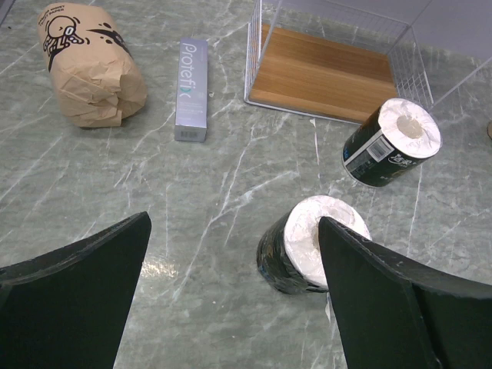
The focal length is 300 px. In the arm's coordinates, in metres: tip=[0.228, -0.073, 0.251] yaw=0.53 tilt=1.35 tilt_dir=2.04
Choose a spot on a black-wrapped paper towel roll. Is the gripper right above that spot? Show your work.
Black-wrapped paper towel roll: at (398, 137)
Where the gripper would land: (187, 287)
Offset right in the image ≈ 0.252 m
Offset up in the image ≈ 0.189 m
Image right, in the arm's axes = (cos(yaw), sin(yaw)) = (cos(0.53), sin(0.53)) = (0.863, 0.506)
Image up, in the arm's axes = (-sin(yaw), cos(yaw)) = (-0.506, 0.863)
Move = offset right × image right + offset up × image up = 0.252 × (0.863, 0.506) + 0.189 × (-0.506, 0.863) = (0.122, 0.291) m
Target = tip + move = (0.228, -0.073) + (0.122, 0.291) = (0.350, 0.218) m
Distance to move = √(0.122² + 0.291²) = 0.316 m
Lined up (within 0.02 m)? 0.316 ≥ 0.02, so no
